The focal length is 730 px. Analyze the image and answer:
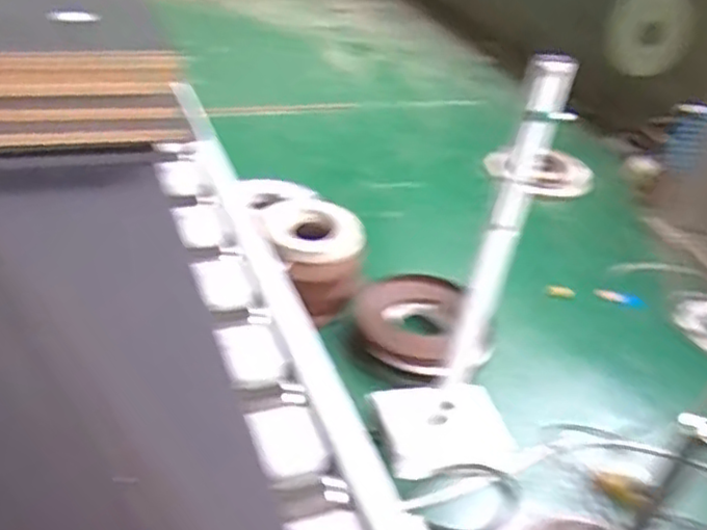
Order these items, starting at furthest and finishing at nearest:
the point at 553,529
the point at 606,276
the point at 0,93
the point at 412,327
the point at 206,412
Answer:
1. the point at 606,276
2. the point at 412,327
3. the point at 553,529
4. the point at 0,93
5. the point at 206,412

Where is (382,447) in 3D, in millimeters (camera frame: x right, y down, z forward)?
(73, 469, 1880)

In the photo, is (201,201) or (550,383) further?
(550,383)

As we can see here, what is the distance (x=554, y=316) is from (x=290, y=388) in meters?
1.75

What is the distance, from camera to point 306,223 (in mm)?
2381

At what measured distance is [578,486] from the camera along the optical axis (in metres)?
1.91

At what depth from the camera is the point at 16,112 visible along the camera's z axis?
120.7 centimetres

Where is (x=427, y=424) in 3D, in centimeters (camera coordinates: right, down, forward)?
(19.1, 41.0, 188.0)

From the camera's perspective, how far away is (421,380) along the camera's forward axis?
6.588 feet

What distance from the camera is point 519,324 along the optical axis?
2580mm

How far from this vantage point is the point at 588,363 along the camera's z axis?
2447 millimetres

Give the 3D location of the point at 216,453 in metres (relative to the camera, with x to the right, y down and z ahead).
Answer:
(-0.146, 0.201, 0.778)

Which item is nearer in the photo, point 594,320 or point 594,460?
point 594,460

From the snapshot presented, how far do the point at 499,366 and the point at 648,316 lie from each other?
1.734 ft

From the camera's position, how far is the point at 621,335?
2470 millimetres

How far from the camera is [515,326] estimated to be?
2.58m

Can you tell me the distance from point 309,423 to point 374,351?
1.13 meters

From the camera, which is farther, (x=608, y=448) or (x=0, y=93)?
(x=608, y=448)

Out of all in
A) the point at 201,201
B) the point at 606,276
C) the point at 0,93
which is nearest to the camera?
the point at 0,93

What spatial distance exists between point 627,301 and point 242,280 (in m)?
1.78

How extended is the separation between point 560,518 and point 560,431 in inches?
14.43

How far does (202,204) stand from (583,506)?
1224 mm

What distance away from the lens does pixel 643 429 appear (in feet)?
7.42
